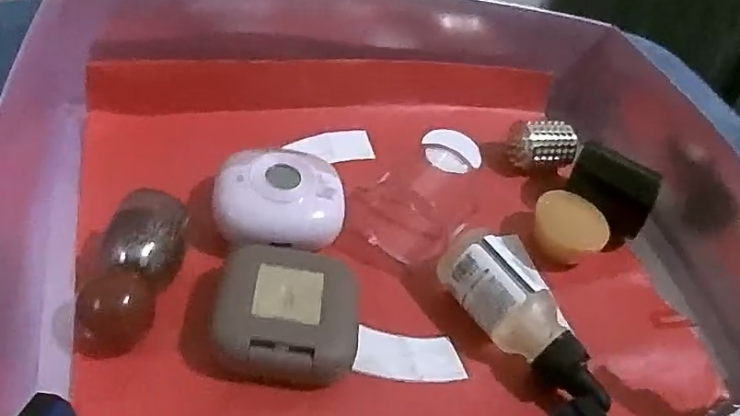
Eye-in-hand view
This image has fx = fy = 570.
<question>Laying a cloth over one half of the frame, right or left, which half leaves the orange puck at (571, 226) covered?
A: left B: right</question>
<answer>B</answer>
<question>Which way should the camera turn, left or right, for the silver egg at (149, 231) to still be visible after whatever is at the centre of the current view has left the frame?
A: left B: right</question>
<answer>A</answer>
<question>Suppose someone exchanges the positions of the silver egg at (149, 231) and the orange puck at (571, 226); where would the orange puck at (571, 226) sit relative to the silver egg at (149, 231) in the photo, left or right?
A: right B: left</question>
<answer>B</answer>
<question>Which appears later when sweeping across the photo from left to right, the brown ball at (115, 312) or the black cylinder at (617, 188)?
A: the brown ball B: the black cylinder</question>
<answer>B</answer>
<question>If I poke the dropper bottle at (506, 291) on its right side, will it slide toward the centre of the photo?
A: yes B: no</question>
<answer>A</answer>
